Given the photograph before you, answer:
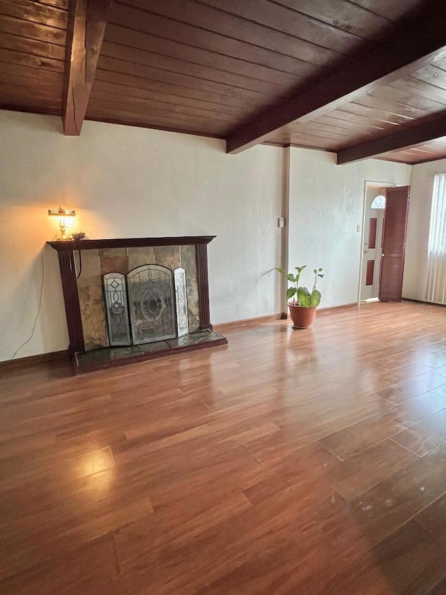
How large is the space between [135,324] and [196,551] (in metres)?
2.55

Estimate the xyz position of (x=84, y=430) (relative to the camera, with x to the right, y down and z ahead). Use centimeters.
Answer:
(-96, 92, 209)

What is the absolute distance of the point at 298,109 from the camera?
2703 mm

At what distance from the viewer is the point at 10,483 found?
165 cm

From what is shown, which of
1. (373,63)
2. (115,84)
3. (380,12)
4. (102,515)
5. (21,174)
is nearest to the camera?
(102,515)

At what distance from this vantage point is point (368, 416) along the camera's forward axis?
216 cm

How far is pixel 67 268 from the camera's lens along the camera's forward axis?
3.17 m

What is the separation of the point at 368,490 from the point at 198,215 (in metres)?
3.26

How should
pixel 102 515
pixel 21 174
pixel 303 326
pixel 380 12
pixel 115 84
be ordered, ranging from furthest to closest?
pixel 303 326 > pixel 21 174 > pixel 115 84 > pixel 380 12 > pixel 102 515

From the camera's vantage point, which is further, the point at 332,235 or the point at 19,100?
the point at 332,235

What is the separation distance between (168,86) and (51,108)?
125cm

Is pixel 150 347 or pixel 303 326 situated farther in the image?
pixel 303 326

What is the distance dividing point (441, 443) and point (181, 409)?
173 centimetres

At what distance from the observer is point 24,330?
10.3 ft

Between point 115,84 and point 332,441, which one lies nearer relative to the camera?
point 332,441

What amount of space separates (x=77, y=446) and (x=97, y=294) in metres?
1.80

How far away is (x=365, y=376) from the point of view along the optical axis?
2.77m

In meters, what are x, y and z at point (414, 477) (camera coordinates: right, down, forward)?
(1.02, 0.96, 1.62)

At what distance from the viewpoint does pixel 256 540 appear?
130 cm

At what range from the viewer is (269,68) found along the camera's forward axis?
88.5 inches

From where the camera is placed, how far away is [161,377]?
9.43 ft

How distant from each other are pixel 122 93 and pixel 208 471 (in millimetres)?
3000

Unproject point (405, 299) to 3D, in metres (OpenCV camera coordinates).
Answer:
(3.62, 0.04, 5.99)
